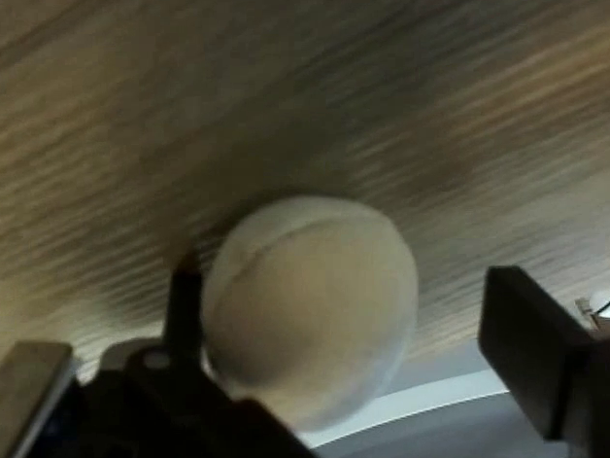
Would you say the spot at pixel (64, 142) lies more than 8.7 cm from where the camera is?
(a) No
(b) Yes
b

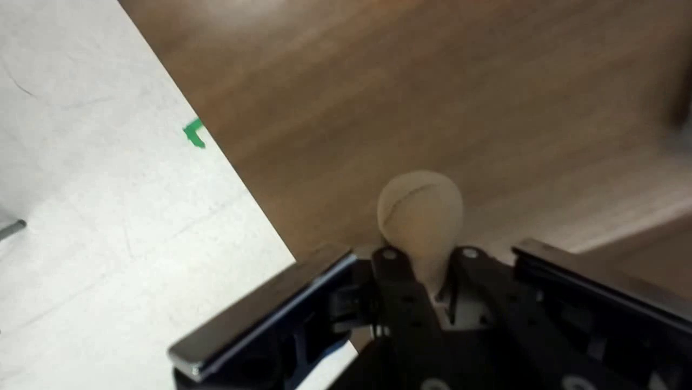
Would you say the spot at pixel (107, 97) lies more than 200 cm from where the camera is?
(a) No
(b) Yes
a

